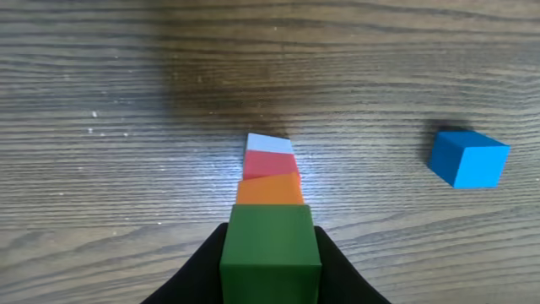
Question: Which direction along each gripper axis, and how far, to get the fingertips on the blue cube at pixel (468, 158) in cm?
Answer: It needs 11 centimetres right, 0 centimetres up and 6 centimetres forward.

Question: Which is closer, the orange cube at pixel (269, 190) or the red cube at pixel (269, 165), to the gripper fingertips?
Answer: Looks like the orange cube.

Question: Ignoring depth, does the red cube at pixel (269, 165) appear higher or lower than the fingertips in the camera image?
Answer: In the camera image, the red cube at pixel (269, 165) appears higher than the fingertips.

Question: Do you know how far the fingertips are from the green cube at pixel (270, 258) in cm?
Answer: Looks like 3 centimetres.

